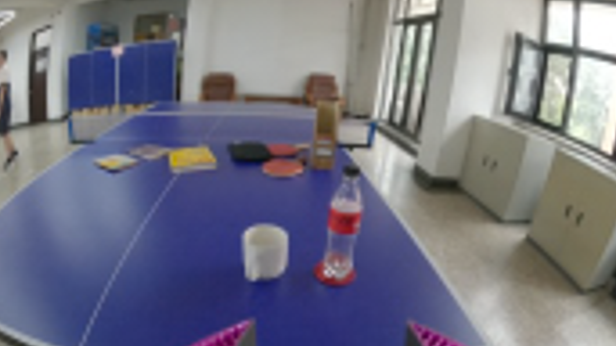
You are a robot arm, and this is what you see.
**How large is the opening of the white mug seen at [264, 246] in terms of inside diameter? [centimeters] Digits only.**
8.2

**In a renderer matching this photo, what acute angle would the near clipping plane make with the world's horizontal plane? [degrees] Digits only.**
71

